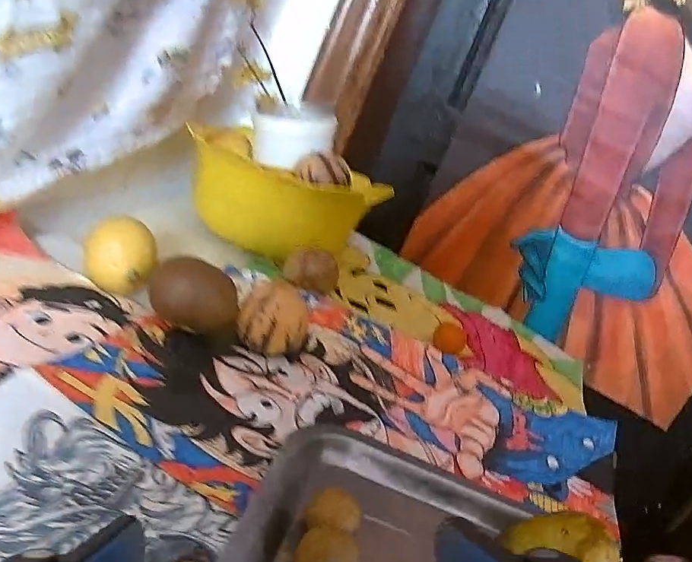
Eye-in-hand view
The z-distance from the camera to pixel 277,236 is 52.5 cm.
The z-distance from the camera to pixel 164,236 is 51.1 cm.
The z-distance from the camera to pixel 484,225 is 89.1 cm.
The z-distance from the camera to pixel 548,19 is 78.3 cm.
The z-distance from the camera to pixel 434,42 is 83.4 cm.
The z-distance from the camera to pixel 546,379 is 58.6 cm.
